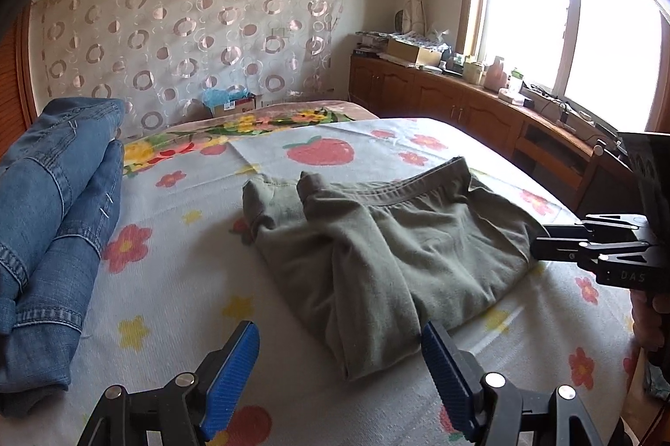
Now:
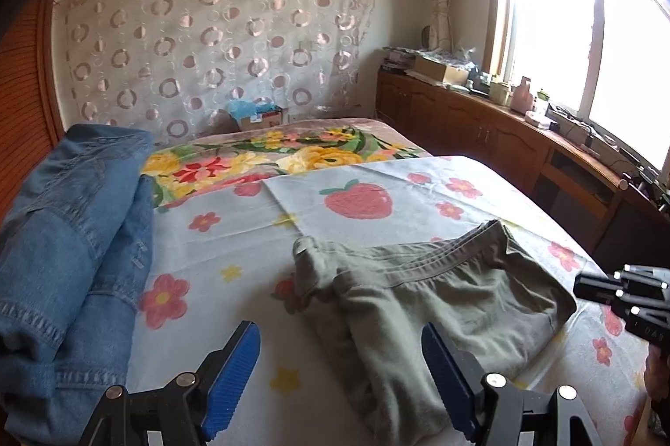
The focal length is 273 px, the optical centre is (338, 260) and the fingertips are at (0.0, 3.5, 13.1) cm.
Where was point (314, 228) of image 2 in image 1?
[275, 175]
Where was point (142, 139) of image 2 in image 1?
[114, 105]
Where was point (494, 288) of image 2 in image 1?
[456, 215]
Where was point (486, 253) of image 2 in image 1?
[448, 188]
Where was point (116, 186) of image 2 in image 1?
[87, 141]
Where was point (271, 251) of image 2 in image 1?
[231, 195]
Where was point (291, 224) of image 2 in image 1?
[253, 172]
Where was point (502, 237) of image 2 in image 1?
[465, 174]
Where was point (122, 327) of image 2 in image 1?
[83, 267]
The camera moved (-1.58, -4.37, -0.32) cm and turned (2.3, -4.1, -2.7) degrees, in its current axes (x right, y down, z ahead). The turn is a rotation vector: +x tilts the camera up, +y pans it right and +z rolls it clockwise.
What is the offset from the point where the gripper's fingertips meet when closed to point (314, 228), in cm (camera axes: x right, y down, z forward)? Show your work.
Match in image 1: (275, 175)
Lens distortion: too large to triangulate
Depth ~ 25.7 cm
Right of the camera = (x - centre x) * depth / focal length = (314 - 338) * 25.7 / 273 = -2.3 cm
Down from the camera = (y - centre y) * depth / focal length = (228 - 260) * 25.7 / 273 = -3.0 cm
From the fingertips = (right, down, depth) - fingertips = (-2.3, -3.0, 25.7) - (0.0, 3.5, 13.1) = (-2.3, -6.5, 12.6) cm
Between the fingers? no
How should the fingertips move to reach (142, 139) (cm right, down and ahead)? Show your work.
Match in image 1: (114, 105)
Lens distortion: too large to triangulate
Depth ~ 20.4 cm
Right of the camera ~ -20.0 cm
Down from the camera ~ -12.3 cm
From the fingertips = (right, down, depth) - fingertips = (-20.0, -12.3, 20.4) - (0.0, 3.5, 13.1) = (-20.0, -15.8, 7.3) cm
Between the fingers? no
